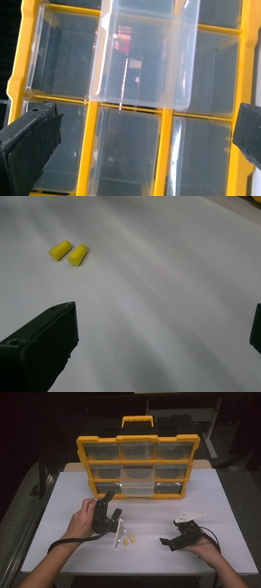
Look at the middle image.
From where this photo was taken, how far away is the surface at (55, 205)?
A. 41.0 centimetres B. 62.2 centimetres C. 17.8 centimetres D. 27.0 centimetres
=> D
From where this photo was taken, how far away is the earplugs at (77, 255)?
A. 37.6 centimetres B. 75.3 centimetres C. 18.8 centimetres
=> C
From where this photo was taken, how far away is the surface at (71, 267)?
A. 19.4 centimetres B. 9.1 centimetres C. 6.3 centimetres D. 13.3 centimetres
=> A
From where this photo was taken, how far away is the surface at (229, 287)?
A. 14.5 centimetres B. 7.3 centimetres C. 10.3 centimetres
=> A
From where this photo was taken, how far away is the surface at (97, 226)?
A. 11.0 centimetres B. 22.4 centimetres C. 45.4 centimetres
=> B
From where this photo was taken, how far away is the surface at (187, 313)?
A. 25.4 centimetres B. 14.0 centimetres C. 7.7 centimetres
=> B
